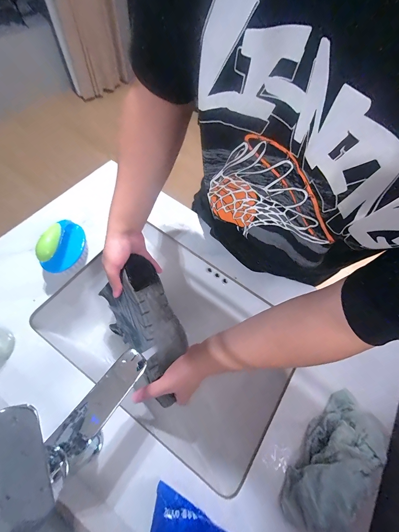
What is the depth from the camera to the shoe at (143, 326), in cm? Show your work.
Edge pixels: (122, 269), (168, 368)
Actual size across the view ≈ 19.9 cm
Size in pixels = √((168 - 122)² + (368 - 269)²) = 109 px
Focal length ≈ 230 px
Depth = focal length · actual size / size in pixels = 230 · 19.9 / 109 = 42.0 cm
